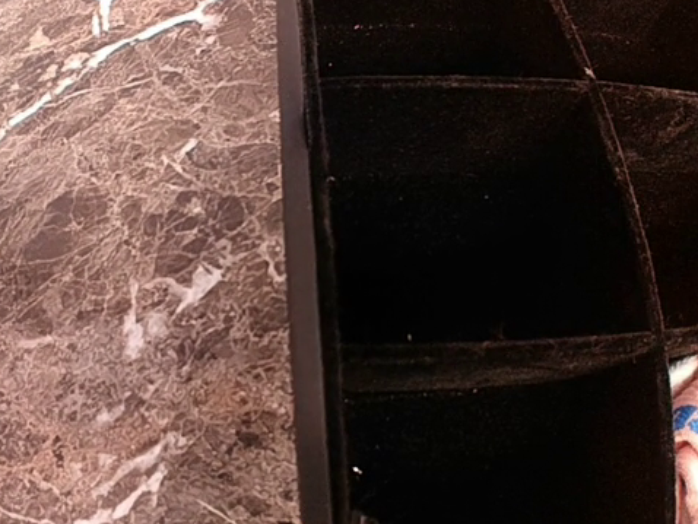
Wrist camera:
Input: Judging from the image, how far is the surface at (276, 448) from the surface at (135, 92)?
A: 30.4 centimetres
B: 15.4 centimetres
Output: B
Input: Estimate how far the surface at (345, 513) lies from the surface at (16, 219) in the physical scene.
A: 33.2 centimetres
B: 118.5 centimetres
C: 62.8 centimetres
D: 17.6 centimetres
Output: D
Input: What's farther from the viewpoint: the surface at (408, 120) or the surface at (135, 92)?
A: the surface at (135, 92)
B: the surface at (408, 120)
Output: A
Input: Please report the distance between the lens and the surface at (276, 448).
A: 25.4 centimetres
B: 15.1 centimetres
Output: B
Input: how far away is the surface at (224, 254) from the camera in this shot
A: 58.5 centimetres
B: 17.1 centimetres
C: 108.3 centimetres
D: 31.6 centimetres
Output: B
